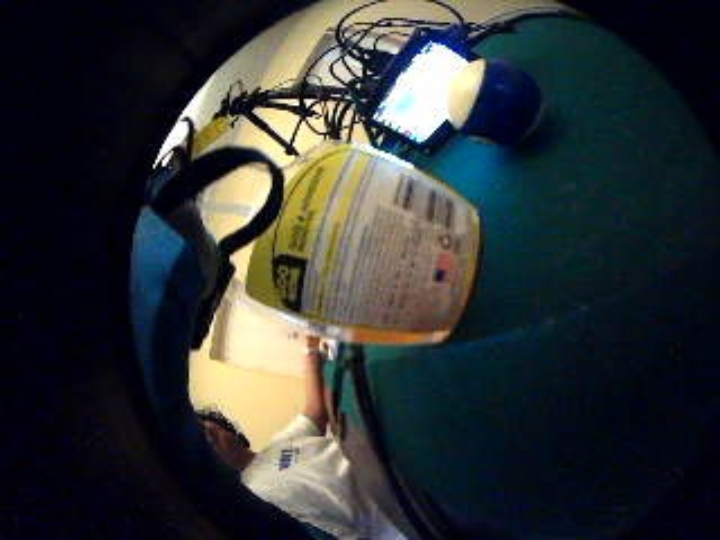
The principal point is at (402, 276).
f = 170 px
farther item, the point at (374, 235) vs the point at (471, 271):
point at (471, 271)
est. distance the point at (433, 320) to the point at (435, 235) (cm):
4.1
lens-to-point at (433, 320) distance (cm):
8.1
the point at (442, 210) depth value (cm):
7.8
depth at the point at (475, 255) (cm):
8.8
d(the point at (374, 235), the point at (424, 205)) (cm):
2.7
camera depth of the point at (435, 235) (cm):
7.6
